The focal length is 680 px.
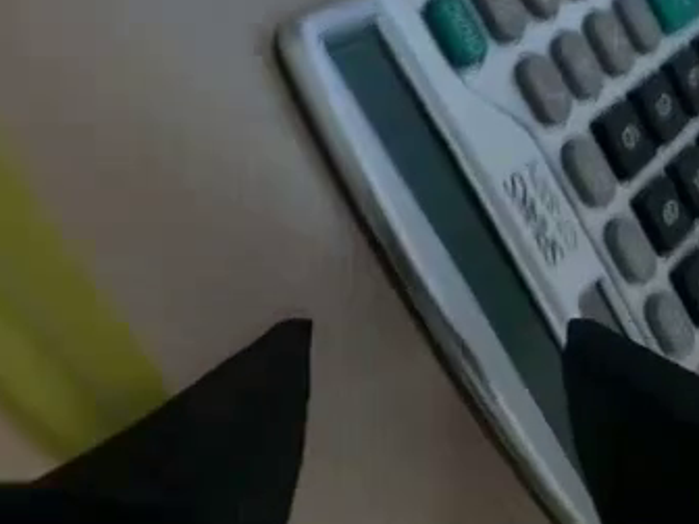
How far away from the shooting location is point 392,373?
7.46 inches

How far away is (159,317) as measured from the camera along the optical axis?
183 mm

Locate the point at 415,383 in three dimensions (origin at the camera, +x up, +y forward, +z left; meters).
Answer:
(-0.034, 0.190, -0.018)

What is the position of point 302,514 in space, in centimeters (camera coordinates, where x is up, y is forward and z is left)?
(-6.7, 18.2, 1.2)

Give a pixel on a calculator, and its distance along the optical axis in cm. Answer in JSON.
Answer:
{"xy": [571, 169], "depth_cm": 19.1}

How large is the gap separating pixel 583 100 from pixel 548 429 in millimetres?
95

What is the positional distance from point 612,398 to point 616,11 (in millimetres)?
160

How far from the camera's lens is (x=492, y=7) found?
7.49 inches

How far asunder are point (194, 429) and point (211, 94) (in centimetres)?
13.9

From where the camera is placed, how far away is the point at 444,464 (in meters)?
0.189

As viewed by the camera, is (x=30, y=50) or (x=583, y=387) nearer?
(x=583, y=387)

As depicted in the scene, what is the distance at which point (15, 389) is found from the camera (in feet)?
0.579

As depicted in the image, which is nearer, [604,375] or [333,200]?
[604,375]

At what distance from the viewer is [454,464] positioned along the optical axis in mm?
189

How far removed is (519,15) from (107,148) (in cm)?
12.3

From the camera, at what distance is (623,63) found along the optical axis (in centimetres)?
19.9

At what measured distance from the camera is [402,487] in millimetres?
186
